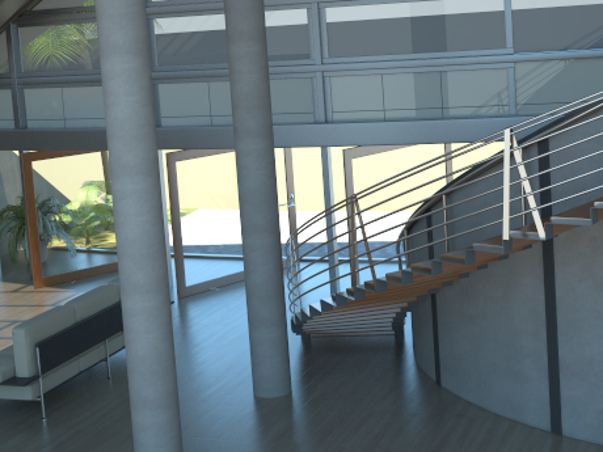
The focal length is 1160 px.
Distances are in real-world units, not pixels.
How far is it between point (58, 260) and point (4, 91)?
104 inches

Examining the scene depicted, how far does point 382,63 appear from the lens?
14501 mm

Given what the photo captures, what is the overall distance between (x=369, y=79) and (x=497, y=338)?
524 cm

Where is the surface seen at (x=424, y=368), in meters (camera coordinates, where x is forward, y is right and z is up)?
(11.89, 1.25, -1.44)

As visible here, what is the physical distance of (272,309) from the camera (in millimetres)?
11320

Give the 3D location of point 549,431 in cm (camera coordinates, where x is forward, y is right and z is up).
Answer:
(1003, 212, -175)

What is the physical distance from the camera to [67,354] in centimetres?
1170

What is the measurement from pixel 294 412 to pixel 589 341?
2.94 meters

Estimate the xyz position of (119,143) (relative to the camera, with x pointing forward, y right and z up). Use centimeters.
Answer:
(885, -138, 63)

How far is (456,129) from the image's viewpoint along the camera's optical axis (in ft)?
46.4

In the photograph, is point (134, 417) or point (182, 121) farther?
point (182, 121)

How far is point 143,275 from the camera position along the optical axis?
9028mm

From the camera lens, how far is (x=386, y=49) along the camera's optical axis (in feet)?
47.6

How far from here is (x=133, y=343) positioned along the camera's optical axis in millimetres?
9152

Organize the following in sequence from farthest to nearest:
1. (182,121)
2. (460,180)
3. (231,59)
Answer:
(182,121), (231,59), (460,180)

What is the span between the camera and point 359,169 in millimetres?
14644

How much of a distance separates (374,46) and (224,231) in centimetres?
348

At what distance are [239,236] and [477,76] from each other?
4.25 m

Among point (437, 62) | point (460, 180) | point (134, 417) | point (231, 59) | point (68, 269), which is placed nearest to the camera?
point (134, 417)

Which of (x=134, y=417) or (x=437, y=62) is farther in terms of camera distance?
(x=437, y=62)

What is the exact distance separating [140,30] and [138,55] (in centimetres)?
19

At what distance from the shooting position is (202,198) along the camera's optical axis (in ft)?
52.1

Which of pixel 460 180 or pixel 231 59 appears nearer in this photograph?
pixel 460 180
